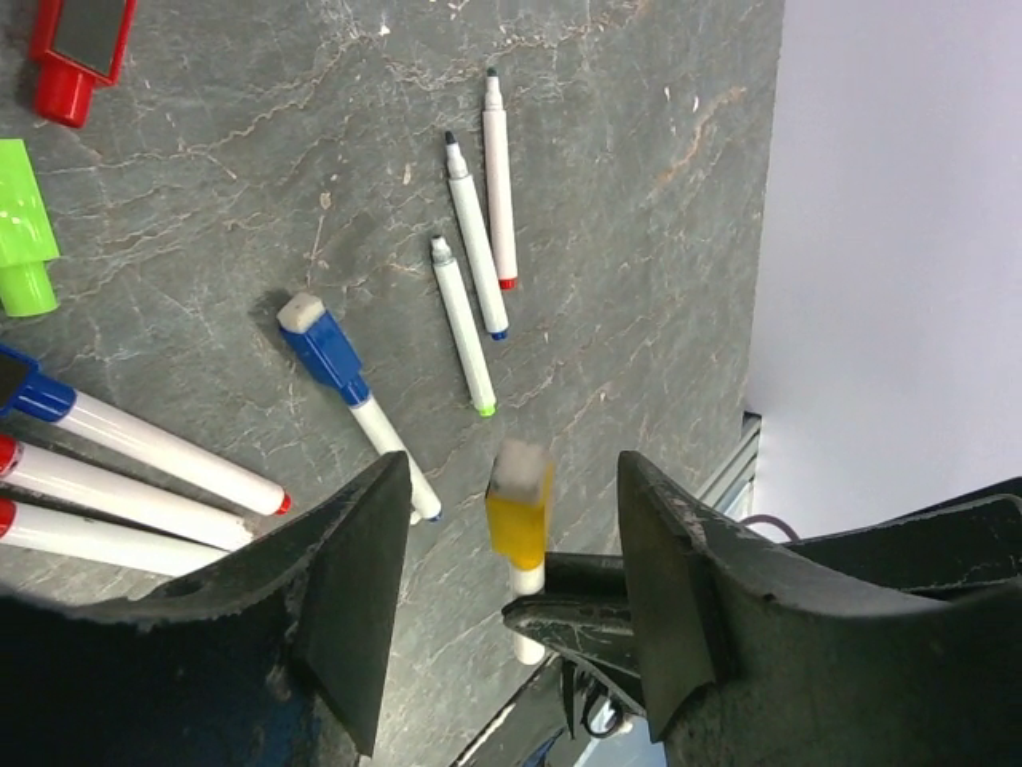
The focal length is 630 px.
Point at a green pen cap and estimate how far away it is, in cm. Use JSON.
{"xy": [26, 235], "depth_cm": 12.4}
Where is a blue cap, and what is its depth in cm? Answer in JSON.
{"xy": [324, 350], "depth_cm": 19.1}
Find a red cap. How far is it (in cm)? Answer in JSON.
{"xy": [66, 87], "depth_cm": 12.8}
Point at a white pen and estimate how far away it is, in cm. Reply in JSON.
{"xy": [463, 187], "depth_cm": 23.4}
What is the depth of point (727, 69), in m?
0.444
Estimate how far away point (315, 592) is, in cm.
8.0
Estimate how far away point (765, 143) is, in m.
0.545
